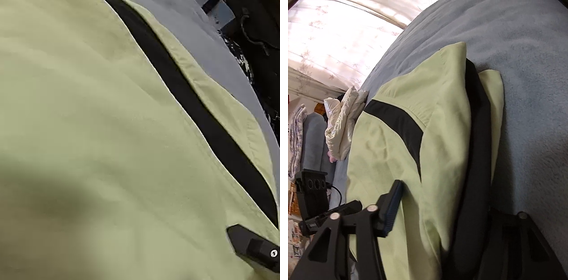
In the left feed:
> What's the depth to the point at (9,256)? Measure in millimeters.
60 millimeters
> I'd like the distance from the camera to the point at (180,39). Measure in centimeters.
36.8 centimeters
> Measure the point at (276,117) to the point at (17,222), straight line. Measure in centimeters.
90.9 centimeters
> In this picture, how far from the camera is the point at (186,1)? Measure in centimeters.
57.3 centimeters
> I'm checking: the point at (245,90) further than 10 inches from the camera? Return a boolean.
true
